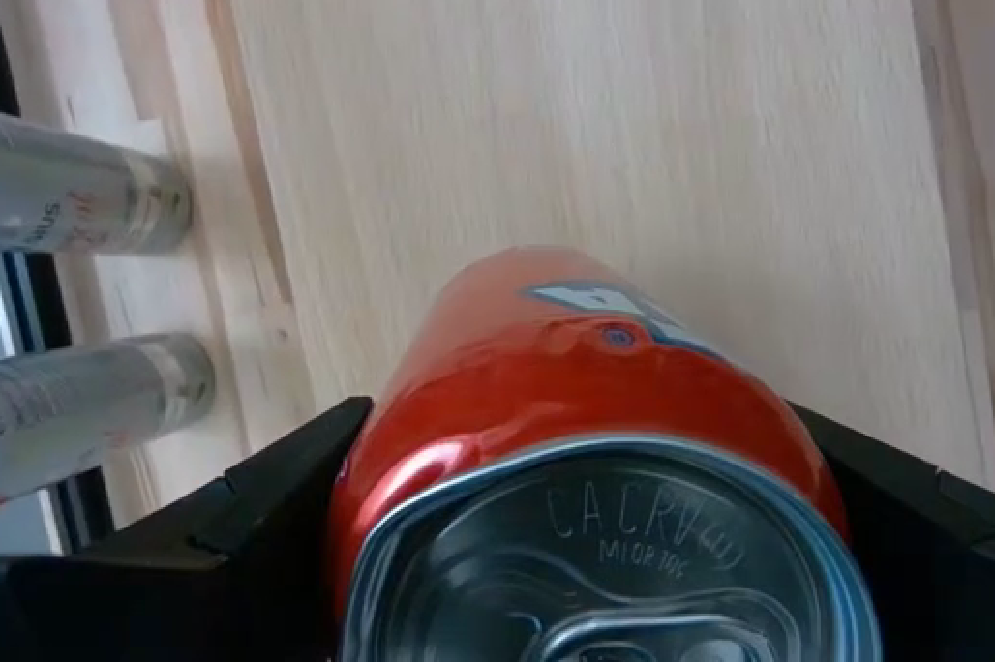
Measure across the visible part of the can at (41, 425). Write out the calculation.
Real size ~ 5.2 cm
Edges: (28, 356), (53, 481)
Size in pixels = sqrt((53 - 28)**2 + (481 - 356)**2) = 127 px
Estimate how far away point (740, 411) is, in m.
0.063
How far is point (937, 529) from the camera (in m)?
0.063
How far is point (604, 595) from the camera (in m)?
0.060
